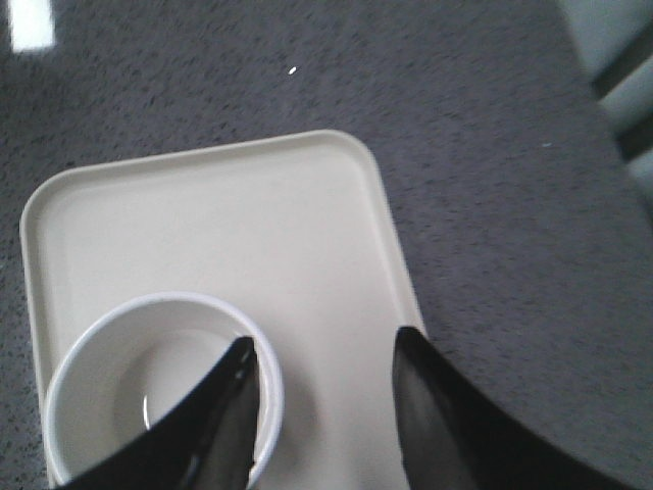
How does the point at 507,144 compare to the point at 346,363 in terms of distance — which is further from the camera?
the point at 507,144

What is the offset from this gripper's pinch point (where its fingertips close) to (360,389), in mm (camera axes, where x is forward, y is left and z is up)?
(191, -20, -63)

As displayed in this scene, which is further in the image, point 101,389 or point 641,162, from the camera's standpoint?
point 641,162

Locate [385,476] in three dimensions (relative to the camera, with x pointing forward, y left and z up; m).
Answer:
(0.295, -0.036, -0.142)

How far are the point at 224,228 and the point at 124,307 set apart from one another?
107mm

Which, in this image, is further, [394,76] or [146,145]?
[394,76]

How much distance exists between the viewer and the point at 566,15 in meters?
0.436

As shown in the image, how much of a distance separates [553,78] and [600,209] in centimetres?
11.5

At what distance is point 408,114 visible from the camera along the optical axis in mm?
379

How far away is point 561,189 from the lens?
0.382m

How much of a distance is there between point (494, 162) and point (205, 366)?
25.1cm

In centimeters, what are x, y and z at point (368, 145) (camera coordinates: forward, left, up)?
(36.6, -3.3, 6.4)

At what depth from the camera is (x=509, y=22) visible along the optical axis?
0.423 metres

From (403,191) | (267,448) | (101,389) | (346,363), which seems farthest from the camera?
(403,191)

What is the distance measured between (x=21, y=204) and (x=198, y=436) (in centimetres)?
29.2

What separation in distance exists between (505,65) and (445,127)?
8.2cm

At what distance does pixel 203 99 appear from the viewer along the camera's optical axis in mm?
354

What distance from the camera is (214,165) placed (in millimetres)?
336

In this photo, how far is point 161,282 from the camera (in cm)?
30.9

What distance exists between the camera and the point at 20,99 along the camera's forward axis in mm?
330

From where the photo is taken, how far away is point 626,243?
37.6 cm

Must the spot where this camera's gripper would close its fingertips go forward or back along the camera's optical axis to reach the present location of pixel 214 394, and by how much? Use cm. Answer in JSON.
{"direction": "back", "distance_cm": 3.0}

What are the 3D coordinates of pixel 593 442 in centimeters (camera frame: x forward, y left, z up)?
(32.5, -17.3, -13.4)

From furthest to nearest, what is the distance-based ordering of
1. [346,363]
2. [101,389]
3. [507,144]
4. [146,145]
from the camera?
1. [507,144]
2. [146,145]
3. [346,363]
4. [101,389]

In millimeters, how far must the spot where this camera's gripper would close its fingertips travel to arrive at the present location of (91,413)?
179

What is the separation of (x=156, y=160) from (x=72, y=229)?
2.56 inches

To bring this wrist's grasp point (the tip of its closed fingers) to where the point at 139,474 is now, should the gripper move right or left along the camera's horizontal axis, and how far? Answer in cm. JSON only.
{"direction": "left", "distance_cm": 2.7}
